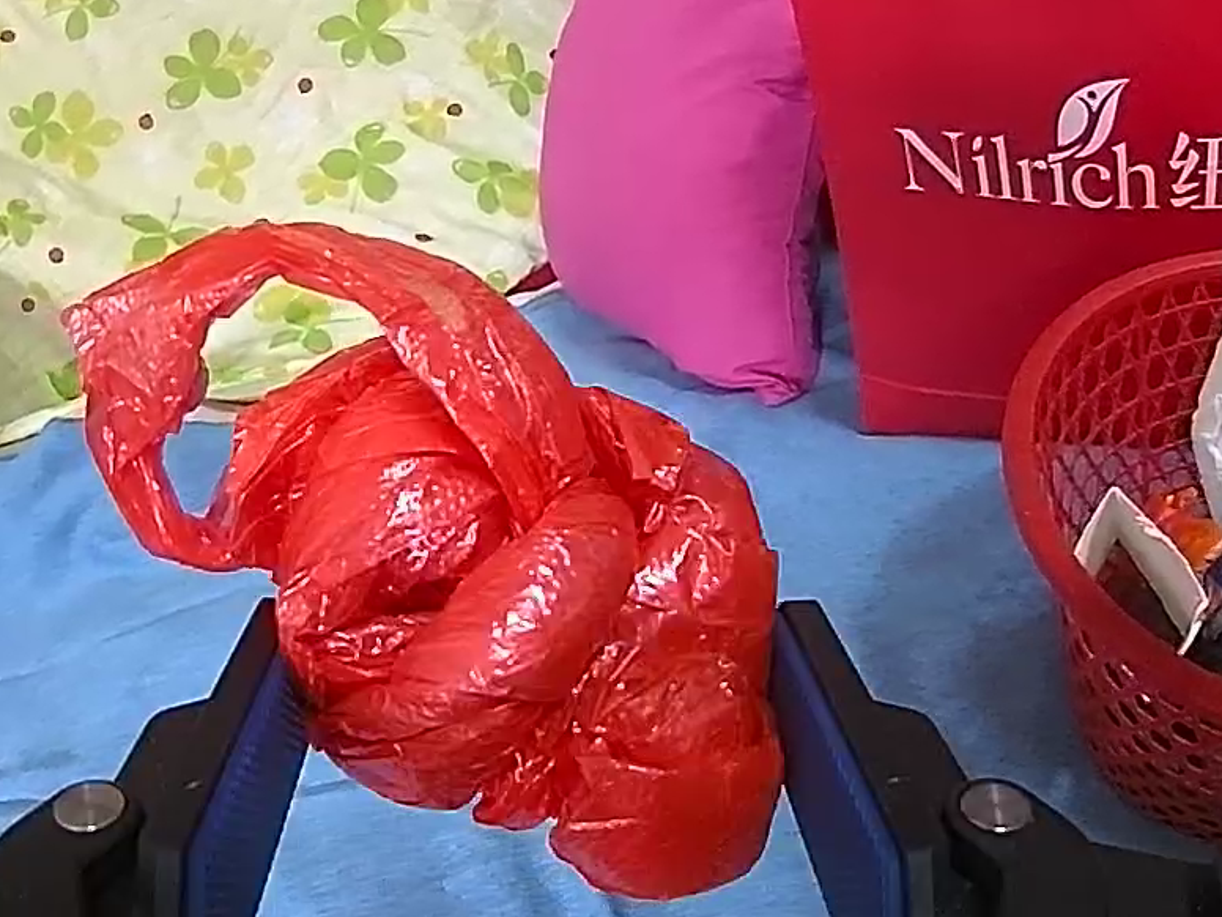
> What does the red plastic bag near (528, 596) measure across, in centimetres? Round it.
It's about 5 cm across.
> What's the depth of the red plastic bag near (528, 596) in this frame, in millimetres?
Looks like 96 mm.
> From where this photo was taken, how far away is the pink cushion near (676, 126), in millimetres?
It's 636 mm away.
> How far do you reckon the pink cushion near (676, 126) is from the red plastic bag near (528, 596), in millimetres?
I get 580 mm.
